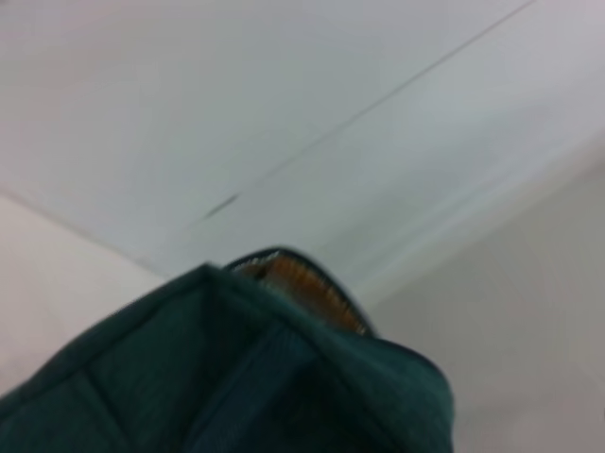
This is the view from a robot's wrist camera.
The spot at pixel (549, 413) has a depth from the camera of 1409 mm.
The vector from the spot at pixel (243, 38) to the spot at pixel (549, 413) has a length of 1297 mm.
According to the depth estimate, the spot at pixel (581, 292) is 1422 mm from the camera.
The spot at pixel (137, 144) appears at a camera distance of 519 mm.
